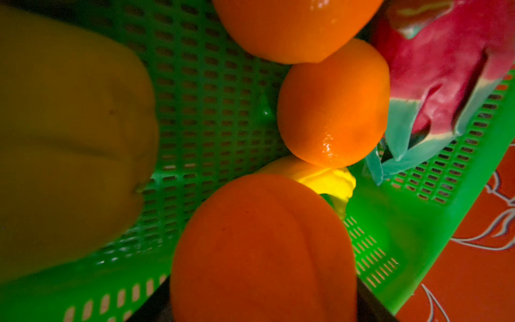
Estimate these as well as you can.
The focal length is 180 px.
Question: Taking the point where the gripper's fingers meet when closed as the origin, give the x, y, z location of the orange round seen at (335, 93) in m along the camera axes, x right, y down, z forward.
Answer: 0.037, -0.080, -0.004

